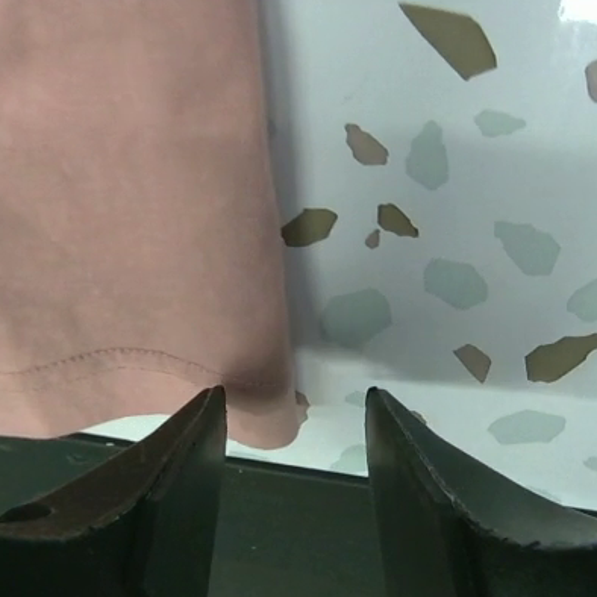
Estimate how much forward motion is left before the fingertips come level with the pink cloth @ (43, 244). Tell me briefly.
Approx. 2.2 cm.
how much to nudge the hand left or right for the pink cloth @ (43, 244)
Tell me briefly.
Best guess: 5.8 cm to the left.
